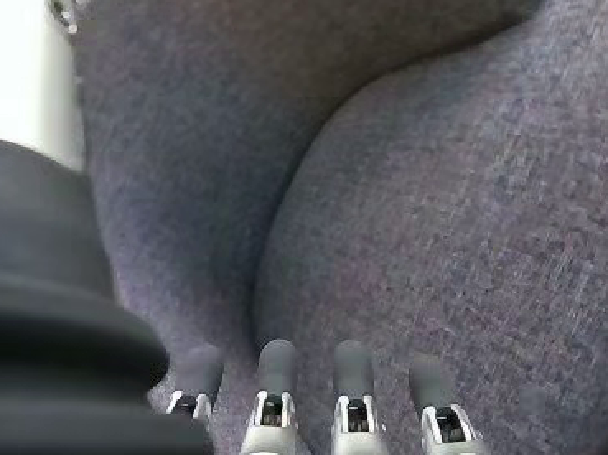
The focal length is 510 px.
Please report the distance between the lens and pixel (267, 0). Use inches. roughly 26.9 in
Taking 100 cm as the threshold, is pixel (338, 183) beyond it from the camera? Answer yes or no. no
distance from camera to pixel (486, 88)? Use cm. roughly 53.1 cm
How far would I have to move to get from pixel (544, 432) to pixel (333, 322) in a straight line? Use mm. roughly 265 mm
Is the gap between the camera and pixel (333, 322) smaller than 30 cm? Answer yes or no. no
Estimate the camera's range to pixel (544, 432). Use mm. roughly 365 mm
